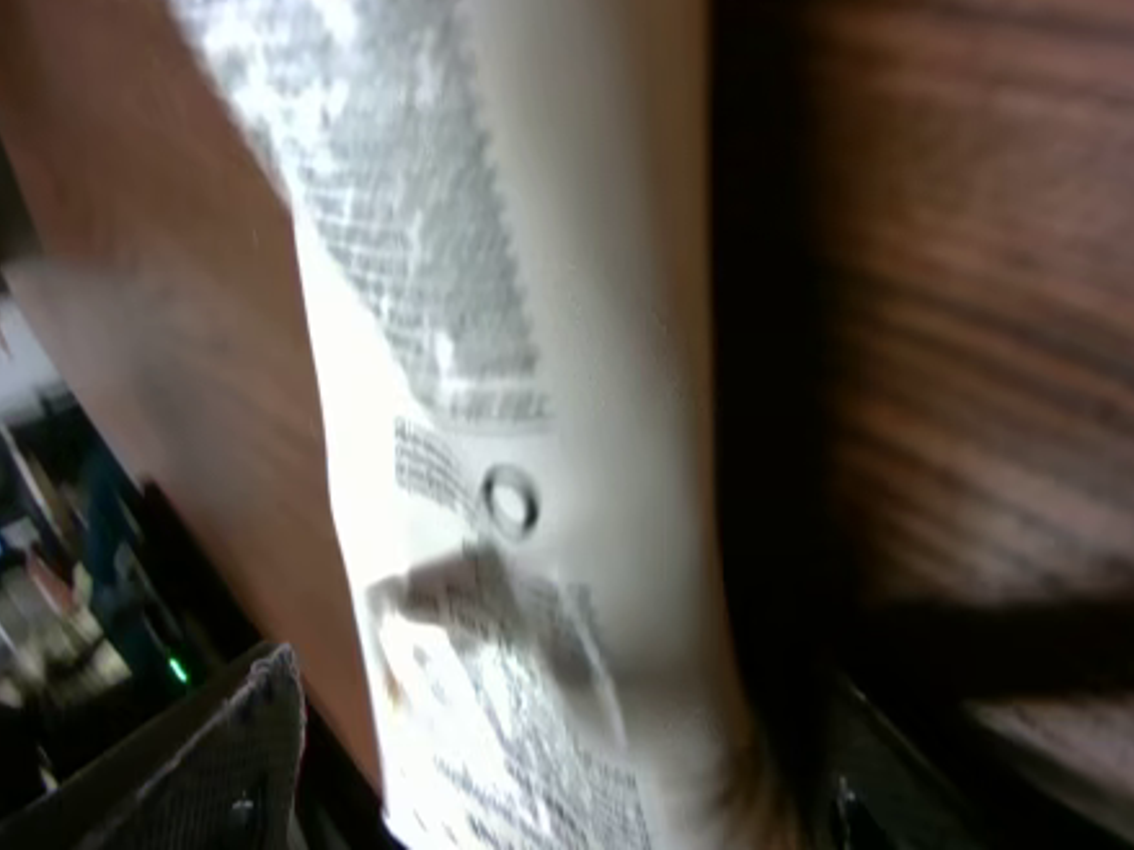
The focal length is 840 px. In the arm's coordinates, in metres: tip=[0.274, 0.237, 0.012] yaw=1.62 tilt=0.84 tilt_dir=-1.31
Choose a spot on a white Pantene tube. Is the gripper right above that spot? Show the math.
White Pantene tube: pixel (458, 60)
Where the gripper would land: (694, 576)
Offset right in the picture ≈ -0.009 m
Offset up in the picture ≈ 0.068 m
Picture right, in the arm's axes = (cos(yaw), sin(yaw)) = (cos(1.62), sin(1.62)) = (-0.049, 0.999)
Picture up, in the arm's axes = (-sin(yaw), cos(yaw)) = (-0.999, -0.049)
Move = offset right · picture right + offset up · picture up = -0.009 · (-0.049, 0.999) + 0.068 · (-0.999, -0.049) = (-0.067, -0.012) m
Goal = tip + move = (0.274, 0.237) + (-0.067, -0.012) = (0.207, 0.225) m
Distance to move = √((-0.067)² + (-0.012)²) = 0.068 m
Lined up (within 0.02 m)? 0.068 ≥ 0.02, so no
